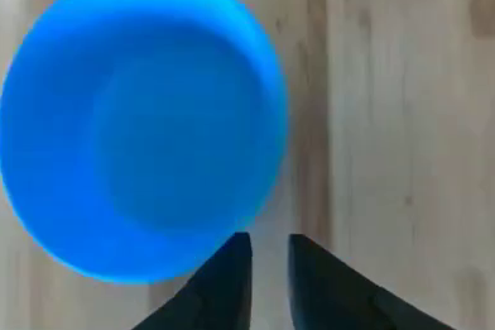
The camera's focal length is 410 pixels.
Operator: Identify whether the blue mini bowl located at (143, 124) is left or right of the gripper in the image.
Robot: left
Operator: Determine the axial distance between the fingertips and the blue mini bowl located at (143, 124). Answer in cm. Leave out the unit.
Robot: 8.3
